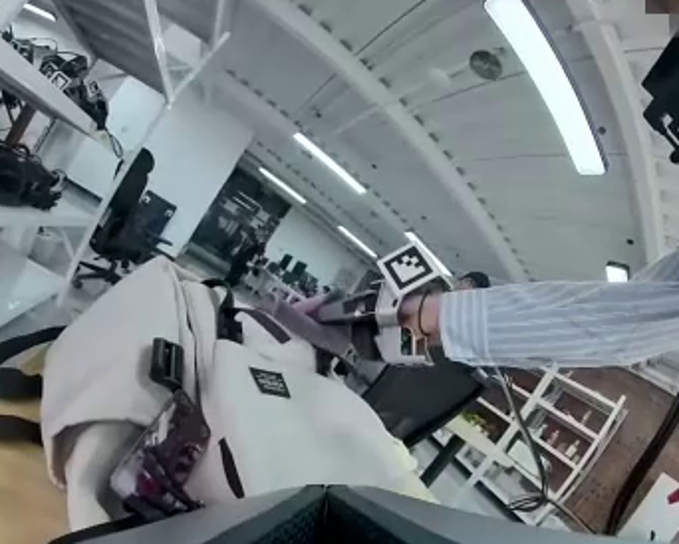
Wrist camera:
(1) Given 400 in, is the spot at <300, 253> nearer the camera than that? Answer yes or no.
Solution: Yes
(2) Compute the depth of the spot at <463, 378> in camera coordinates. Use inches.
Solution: 32 in
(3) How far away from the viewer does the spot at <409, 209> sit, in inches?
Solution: 184 in
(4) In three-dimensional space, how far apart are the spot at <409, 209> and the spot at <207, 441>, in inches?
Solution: 187 in
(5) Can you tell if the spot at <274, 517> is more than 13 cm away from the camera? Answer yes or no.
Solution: No
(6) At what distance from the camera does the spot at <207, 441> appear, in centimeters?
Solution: 19 cm
